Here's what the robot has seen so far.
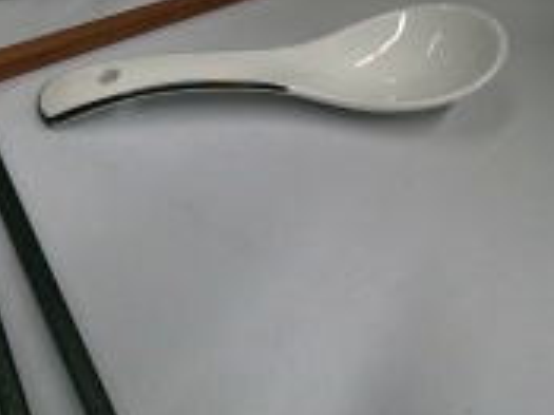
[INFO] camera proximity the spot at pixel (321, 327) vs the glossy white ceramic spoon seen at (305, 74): The spot at pixel (321, 327)
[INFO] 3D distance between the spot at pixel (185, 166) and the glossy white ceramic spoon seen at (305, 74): 4.5 centimetres
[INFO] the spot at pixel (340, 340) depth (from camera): 15.9 centimetres
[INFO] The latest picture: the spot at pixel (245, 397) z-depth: 14.5 centimetres
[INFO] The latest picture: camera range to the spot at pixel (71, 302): 15.2 centimetres
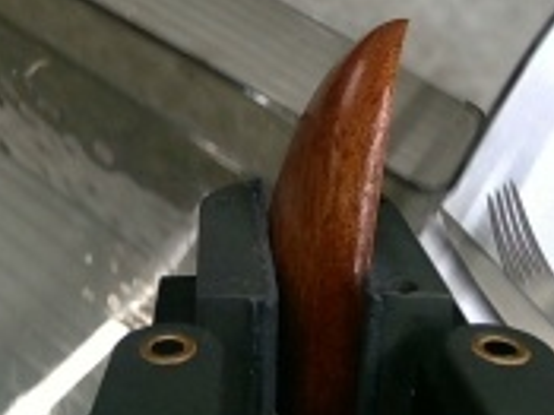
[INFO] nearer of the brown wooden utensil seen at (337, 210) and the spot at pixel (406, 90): The brown wooden utensil seen at (337, 210)
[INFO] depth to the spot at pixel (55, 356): 23.1 centimetres
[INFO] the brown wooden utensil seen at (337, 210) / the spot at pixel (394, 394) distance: 2.1 centimetres
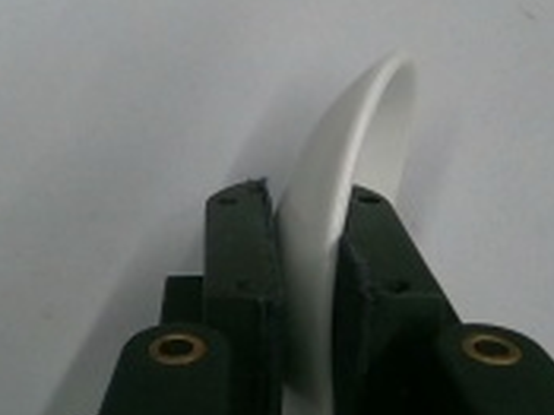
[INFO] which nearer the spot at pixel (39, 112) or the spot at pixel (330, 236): The spot at pixel (330, 236)
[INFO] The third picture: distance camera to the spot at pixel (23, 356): 11.5 centimetres
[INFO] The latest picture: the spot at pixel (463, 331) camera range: 7.4 centimetres
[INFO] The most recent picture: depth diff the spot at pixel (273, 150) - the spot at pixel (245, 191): 3.0 centimetres
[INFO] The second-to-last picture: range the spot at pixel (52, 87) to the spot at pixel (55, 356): 9.2 centimetres
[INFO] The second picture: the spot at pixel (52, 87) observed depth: 22.9 centimetres
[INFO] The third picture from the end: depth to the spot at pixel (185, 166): 18.4 centimetres
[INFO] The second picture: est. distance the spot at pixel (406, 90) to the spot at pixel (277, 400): 28.8 centimetres
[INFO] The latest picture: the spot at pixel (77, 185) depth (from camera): 12.9 centimetres
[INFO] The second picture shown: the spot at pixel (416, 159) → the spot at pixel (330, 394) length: 25.7 centimetres
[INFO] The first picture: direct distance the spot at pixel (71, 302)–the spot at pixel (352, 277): 6.7 centimetres
